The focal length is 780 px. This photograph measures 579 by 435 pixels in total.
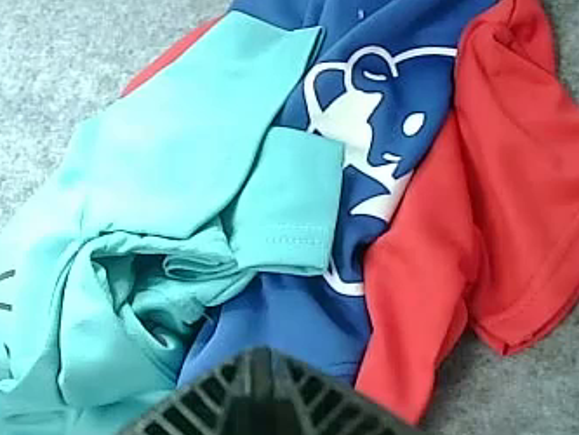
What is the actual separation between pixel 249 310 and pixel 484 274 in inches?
3.56

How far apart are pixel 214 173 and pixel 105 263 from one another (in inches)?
2.15

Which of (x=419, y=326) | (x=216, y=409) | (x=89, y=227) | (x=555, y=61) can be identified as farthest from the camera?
(x=555, y=61)

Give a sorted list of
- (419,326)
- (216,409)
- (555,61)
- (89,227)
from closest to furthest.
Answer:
(216,409) → (419,326) → (89,227) → (555,61)

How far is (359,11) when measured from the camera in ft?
1.092

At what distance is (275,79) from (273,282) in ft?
0.299

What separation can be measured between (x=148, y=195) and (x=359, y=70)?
9.9 centimetres

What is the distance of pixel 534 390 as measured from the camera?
28.6 cm

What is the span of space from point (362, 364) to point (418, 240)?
0.165 ft

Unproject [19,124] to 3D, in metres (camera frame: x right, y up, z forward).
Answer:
(-0.140, 0.048, 0.415)

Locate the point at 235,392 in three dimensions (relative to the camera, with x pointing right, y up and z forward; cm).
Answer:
(-0.8, -2.7, 11.9)

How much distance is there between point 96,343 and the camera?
283mm

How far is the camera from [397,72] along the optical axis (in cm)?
33.0

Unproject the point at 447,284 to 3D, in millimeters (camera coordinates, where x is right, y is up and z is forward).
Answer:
(57, -24, 278)

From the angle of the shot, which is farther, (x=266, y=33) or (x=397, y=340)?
(x=266, y=33)

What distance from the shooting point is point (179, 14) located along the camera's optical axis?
410 mm

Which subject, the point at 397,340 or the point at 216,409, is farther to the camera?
the point at 397,340

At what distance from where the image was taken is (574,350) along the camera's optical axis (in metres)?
0.288

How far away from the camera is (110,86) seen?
1.332 ft

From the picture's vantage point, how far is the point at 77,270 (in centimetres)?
29.1

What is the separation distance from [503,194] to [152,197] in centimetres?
13.6

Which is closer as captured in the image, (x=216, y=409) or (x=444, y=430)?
(x=216, y=409)

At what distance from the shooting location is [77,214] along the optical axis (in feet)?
1.026
